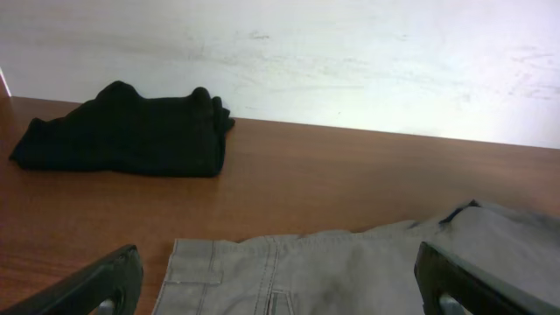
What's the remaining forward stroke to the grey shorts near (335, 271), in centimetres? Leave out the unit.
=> 14.7
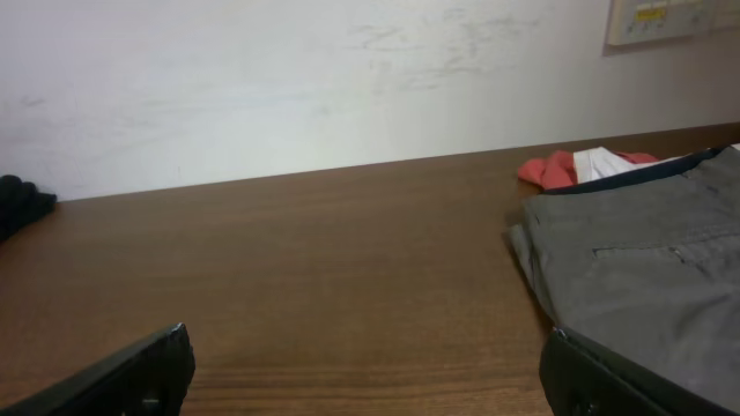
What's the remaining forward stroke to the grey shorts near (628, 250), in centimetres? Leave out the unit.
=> 20.8
